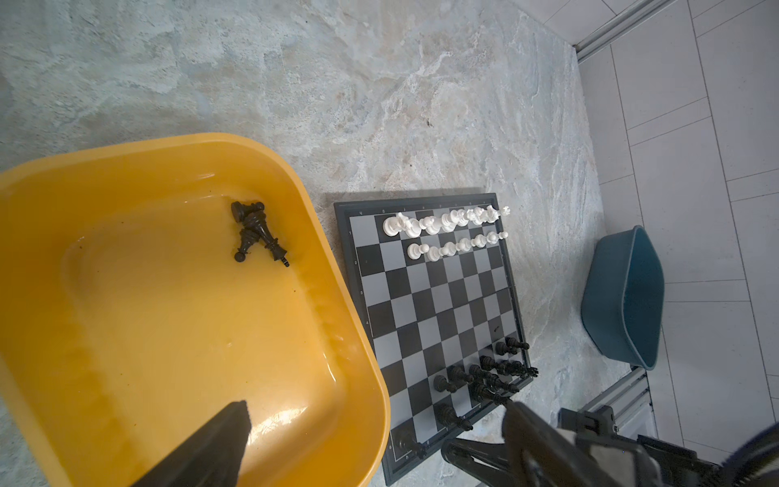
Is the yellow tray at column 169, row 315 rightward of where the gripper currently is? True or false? False
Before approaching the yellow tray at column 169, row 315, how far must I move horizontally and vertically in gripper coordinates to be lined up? Left: 0.148 m, down: 0.035 m
